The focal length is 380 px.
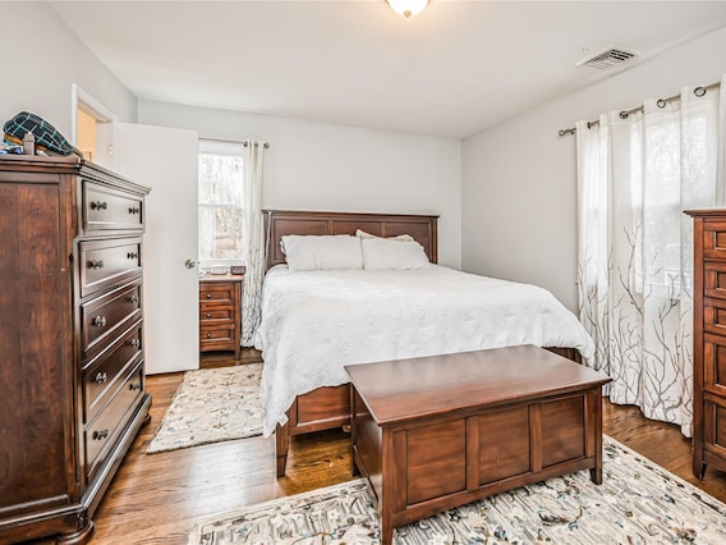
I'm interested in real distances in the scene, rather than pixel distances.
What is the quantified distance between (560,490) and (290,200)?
11.6ft

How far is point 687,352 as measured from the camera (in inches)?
90.5

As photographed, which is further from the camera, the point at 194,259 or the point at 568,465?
the point at 194,259

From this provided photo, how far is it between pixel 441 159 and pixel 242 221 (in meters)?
2.54

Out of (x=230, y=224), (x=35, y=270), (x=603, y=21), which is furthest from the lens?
(x=230, y=224)

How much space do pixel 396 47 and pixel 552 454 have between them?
8.28 feet

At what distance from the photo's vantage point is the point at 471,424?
150 centimetres

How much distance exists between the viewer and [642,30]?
7.19 feet

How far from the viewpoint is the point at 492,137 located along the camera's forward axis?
4.22 m

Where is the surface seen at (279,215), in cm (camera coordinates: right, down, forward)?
(-87, -60, 408)

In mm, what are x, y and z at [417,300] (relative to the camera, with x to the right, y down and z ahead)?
(316, 157, 2188)

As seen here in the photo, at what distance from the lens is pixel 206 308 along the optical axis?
3.71 metres

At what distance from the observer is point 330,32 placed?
7.77 feet

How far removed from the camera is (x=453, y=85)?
10.3 ft

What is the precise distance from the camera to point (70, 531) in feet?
4.76

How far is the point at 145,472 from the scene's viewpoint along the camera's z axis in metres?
1.95

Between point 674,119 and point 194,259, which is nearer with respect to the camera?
point 674,119

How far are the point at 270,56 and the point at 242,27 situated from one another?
383 mm

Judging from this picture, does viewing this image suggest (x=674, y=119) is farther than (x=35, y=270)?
Yes

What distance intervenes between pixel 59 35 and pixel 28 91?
53cm

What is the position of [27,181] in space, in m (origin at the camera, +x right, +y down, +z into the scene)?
(-1.12, -0.31, 1.34)

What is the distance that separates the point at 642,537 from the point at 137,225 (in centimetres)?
276

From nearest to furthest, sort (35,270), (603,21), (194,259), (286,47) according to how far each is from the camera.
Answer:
(35,270) → (603,21) → (286,47) → (194,259)
